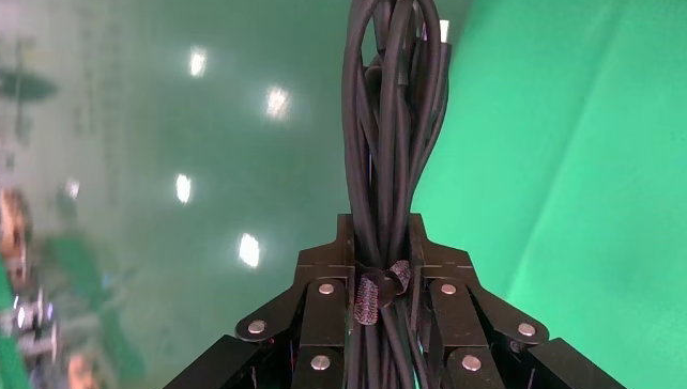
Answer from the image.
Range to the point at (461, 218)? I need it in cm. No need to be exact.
about 37cm
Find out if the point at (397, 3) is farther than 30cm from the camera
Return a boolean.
false
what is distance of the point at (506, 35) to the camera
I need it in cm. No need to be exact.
about 33cm
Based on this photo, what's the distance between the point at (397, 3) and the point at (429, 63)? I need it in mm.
about 20mm
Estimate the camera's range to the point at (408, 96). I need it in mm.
about 147mm
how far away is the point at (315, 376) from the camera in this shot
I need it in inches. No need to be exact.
about 4in
